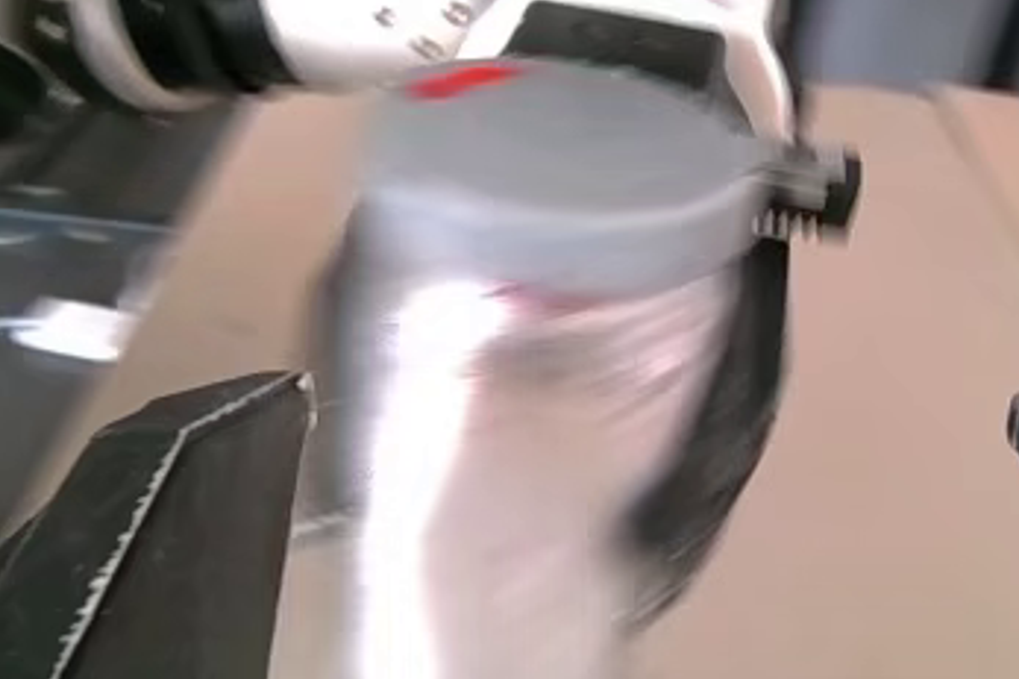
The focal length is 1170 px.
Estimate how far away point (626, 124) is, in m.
0.138
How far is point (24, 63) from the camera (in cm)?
30.0
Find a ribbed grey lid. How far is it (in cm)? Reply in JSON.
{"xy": [565, 177], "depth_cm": 12.6}
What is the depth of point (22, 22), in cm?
29.6
